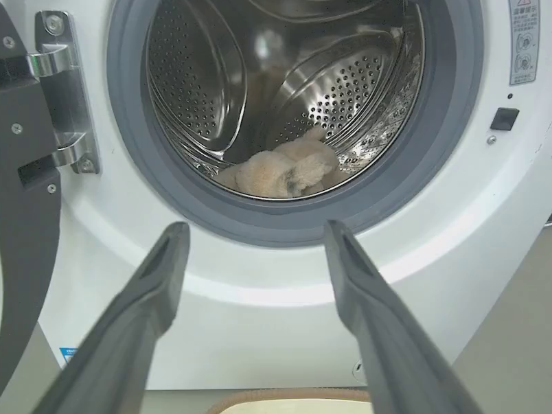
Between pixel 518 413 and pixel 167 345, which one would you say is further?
pixel 518 413

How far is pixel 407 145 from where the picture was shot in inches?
14.96

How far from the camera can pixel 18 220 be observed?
25.0cm

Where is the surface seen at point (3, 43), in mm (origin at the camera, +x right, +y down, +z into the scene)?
(-179, -107, 208)

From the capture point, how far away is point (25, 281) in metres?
0.265

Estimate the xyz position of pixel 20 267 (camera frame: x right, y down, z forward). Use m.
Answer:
(-0.206, 0.049, 0.259)

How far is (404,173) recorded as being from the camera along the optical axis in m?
0.371

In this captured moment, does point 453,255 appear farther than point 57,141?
Yes

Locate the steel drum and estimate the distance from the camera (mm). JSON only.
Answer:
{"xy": [215, 75], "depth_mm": 638}

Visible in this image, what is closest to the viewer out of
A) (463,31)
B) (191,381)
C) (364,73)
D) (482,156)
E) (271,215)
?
(463,31)

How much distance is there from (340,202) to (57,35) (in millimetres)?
330

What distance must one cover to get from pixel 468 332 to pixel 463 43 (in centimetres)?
39.9

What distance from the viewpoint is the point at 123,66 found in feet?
0.913

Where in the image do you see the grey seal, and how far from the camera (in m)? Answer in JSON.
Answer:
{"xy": [449, 109], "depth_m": 0.321}

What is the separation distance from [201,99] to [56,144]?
41.7 centimetres

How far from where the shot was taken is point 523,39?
0.291 meters

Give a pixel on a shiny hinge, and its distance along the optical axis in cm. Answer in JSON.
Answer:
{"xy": [65, 88], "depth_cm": 28.0}

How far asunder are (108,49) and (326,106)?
0.466m

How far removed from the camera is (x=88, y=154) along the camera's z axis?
0.315 m

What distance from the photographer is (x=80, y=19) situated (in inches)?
10.21
